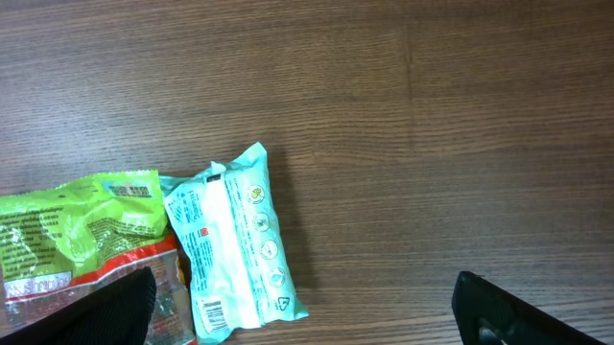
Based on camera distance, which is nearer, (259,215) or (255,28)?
(259,215)

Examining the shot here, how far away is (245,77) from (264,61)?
0.02 metres

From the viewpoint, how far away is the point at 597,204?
8.99 inches

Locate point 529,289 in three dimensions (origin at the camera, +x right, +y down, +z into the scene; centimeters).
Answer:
(16.7, 8.8, 22.9)

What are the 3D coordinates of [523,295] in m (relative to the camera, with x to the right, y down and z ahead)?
(0.163, 0.092, 0.229)

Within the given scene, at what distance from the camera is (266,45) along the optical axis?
237mm

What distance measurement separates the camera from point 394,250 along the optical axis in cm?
23.2

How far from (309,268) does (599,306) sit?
215 mm

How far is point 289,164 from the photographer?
0.23 m

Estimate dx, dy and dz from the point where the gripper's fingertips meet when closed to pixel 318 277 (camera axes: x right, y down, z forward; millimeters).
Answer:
(11, 45, 139)

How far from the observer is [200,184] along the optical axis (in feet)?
0.69

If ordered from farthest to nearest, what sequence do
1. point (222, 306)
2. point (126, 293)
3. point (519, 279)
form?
point (519, 279) → point (222, 306) → point (126, 293)

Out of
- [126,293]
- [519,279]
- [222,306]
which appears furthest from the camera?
[519,279]

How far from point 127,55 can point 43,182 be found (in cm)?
11.9

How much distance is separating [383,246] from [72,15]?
11.81 inches

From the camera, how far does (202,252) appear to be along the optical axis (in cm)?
21.0

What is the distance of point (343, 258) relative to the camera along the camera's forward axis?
233 mm

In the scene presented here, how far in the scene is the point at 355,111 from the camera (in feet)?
0.77

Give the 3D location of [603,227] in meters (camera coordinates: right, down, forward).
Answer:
(0.222, 0.041, 0.228)

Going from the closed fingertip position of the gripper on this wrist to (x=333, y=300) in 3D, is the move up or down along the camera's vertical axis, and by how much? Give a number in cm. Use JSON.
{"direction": "down", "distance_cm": 6.2}

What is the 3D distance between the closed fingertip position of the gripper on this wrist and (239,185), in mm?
122

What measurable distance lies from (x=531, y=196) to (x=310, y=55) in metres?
0.20

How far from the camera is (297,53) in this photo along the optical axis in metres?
0.24

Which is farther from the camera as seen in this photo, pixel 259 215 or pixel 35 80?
pixel 35 80

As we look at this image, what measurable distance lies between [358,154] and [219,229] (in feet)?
0.37

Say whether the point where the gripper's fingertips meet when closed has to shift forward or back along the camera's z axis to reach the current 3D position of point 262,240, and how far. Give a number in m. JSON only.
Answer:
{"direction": "forward", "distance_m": 0.110}

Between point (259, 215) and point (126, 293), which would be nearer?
point (126, 293)
